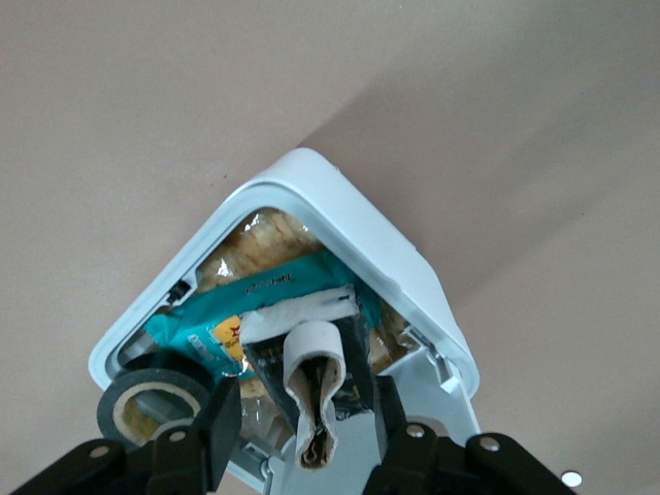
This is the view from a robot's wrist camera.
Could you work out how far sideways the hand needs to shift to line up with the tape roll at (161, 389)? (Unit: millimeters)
76 millimeters left
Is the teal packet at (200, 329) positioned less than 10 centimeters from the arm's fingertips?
yes
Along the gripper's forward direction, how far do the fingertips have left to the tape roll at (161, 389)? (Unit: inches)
1.4 inches
